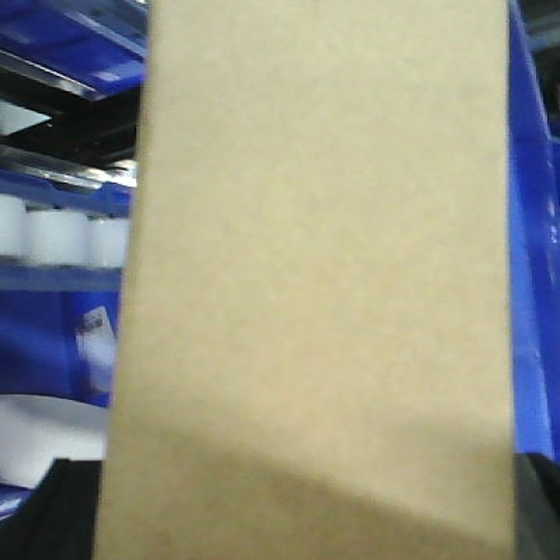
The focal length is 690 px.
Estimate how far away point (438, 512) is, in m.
0.086
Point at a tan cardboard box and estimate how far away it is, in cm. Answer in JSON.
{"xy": [312, 281], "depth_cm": 9.3}
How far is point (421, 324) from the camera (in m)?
0.091
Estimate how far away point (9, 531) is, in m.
0.089
